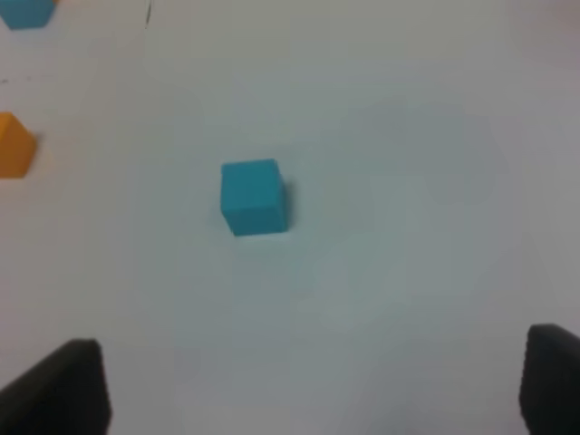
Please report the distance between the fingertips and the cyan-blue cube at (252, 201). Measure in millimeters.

~259 mm.

